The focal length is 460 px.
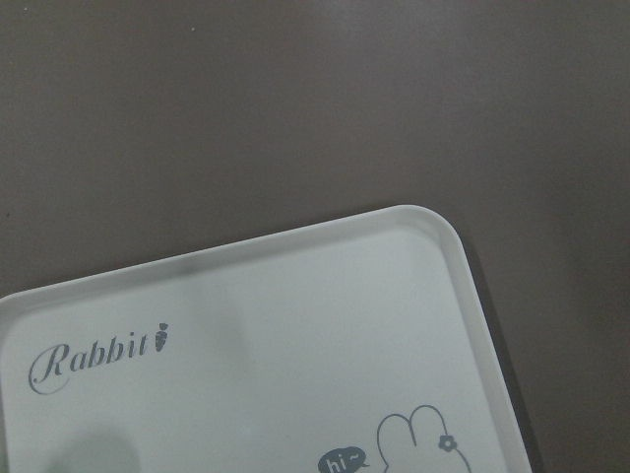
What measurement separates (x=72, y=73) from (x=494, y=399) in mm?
353

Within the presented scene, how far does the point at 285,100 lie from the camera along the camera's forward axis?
12.53 inches

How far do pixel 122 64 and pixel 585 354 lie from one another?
1.192ft

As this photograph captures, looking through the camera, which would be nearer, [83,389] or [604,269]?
[83,389]

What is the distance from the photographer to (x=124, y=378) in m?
0.28

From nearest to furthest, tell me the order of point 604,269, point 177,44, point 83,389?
point 83,389 < point 604,269 < point 177,44

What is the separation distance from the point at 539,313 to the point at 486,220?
2.67 inches

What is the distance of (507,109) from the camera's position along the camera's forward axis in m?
0.32

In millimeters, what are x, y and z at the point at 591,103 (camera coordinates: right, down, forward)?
(194, -95, 322)

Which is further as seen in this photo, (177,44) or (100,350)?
(177,44)

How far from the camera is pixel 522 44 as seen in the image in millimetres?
330

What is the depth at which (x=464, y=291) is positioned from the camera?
28.8 cm

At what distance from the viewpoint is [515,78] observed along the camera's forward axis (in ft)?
1.06

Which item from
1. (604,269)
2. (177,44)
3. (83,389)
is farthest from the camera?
(177,44)

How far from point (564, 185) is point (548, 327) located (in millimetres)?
96

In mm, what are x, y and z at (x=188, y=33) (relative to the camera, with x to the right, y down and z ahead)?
(-91, -147, 328)

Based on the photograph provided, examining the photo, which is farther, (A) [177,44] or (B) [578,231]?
(A) [177,44]

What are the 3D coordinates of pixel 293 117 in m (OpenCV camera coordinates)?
(-0.015, -0.084, 0.316)

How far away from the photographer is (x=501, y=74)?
325mm

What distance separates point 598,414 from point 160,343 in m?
0.27

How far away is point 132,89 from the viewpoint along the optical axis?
31.8 cm

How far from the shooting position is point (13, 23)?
1.075 ft

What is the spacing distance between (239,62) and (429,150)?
0.15 metres
